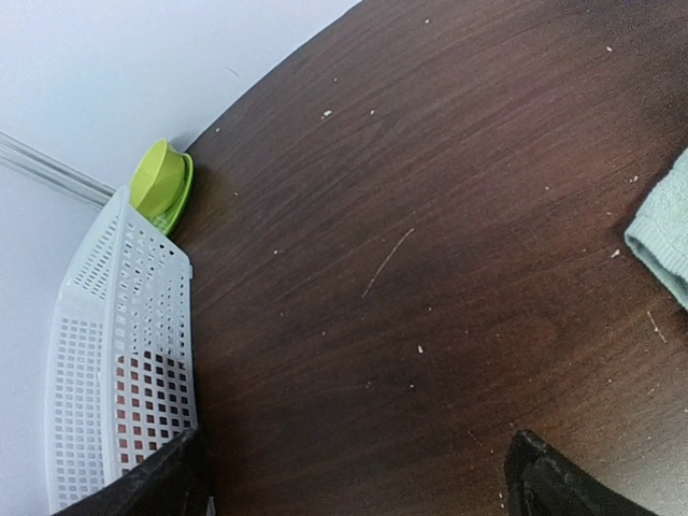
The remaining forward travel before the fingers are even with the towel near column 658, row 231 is 66 millimeters.
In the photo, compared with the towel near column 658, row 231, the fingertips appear lower.
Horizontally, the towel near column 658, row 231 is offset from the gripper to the right.
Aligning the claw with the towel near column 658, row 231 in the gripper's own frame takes 146 millimeters right and 49 millimeters up.
